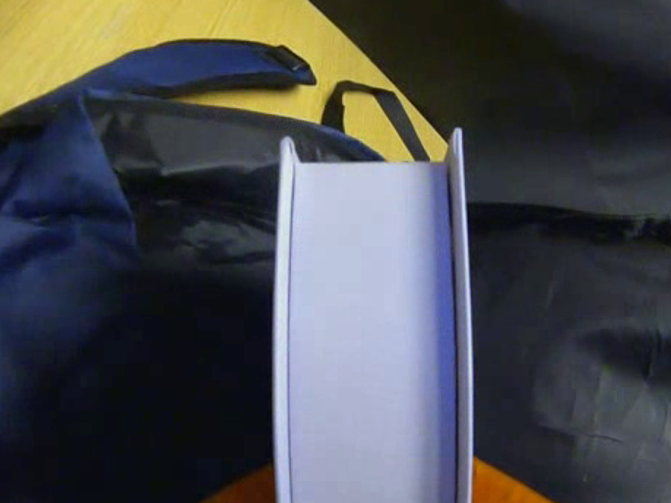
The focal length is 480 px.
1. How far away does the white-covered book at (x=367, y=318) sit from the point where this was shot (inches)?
3.9 inches
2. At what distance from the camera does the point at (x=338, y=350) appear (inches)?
3.8 inches
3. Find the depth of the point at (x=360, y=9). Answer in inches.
16.3 inches
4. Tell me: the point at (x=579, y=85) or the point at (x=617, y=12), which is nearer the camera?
The point at (x=617, y=12)
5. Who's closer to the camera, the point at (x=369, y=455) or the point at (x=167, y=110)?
The point at (x=369, y=455)
